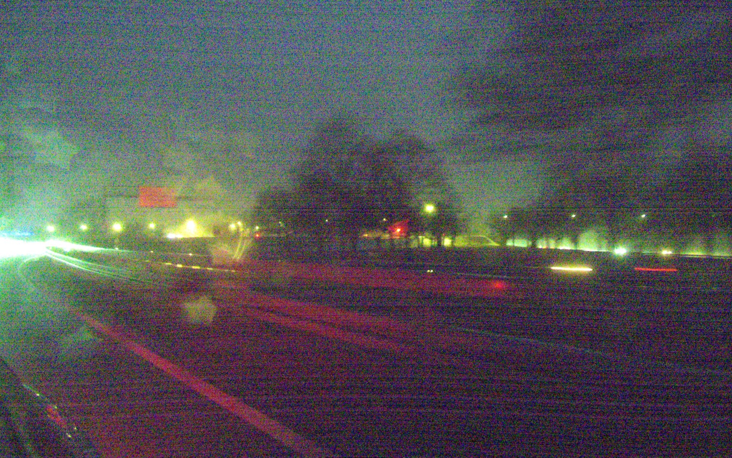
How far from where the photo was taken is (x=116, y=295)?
975cm

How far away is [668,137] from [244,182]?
153 ft

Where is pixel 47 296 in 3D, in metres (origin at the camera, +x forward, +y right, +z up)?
(9.43, -7.75, -1.66)

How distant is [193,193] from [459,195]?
32.0 meters

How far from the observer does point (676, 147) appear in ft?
19.7

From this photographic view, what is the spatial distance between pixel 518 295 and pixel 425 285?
3.67m

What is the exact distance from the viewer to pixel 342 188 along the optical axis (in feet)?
123

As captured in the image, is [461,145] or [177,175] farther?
[177,175]

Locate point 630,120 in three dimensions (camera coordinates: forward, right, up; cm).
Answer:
(724, 515, 199)

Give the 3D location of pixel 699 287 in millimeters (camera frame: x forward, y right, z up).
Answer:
(2198, 1957, -338)

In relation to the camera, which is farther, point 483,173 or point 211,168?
point 211,168

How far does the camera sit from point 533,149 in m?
8.48

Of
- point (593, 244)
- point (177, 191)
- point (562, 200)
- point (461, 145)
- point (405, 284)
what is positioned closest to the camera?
point (593, 244)

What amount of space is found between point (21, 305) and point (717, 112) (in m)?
13.1

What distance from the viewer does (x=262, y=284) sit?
12257 millimetres

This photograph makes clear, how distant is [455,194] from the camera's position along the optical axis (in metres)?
39.3

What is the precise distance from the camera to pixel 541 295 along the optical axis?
11.0 meters

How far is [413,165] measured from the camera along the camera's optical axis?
39.1 metres

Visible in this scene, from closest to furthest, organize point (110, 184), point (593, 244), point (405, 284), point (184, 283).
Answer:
1. point (593, 244)
2. point (184, 283)
3. point (405, 284)
4. point (110, 184)

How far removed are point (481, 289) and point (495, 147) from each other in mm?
5179

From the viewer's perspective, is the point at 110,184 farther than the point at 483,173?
Yes

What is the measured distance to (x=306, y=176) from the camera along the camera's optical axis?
3490cm

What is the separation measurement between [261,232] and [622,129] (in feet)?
195
